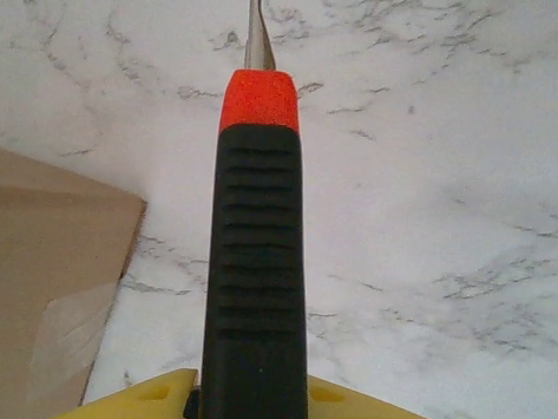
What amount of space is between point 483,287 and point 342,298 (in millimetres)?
62

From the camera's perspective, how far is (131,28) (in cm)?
23.1

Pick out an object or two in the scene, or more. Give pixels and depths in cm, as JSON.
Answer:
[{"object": "knife", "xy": [255, 237], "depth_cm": 6.7}]

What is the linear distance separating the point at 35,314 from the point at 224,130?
126 millimetres

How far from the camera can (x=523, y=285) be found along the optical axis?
8.36 inches

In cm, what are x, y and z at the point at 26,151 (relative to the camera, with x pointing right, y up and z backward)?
(-13.4, 3.1, -23.5)

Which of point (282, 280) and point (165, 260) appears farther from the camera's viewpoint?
point (165, 260)

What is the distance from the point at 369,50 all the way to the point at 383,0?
0.078ft

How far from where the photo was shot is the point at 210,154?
22.6cm

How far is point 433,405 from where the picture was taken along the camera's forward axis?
0.21 m

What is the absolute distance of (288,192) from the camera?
70 millimetres

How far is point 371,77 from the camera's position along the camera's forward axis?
220 mm

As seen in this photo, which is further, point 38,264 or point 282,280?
point 38,264

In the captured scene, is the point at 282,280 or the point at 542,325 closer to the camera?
the point at 282,280

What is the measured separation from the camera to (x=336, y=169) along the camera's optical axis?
8.68 inches

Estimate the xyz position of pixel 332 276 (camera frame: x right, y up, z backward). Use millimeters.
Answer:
(24, -31, -220)

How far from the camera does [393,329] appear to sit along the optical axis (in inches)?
8.53

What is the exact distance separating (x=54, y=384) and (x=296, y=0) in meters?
0.21
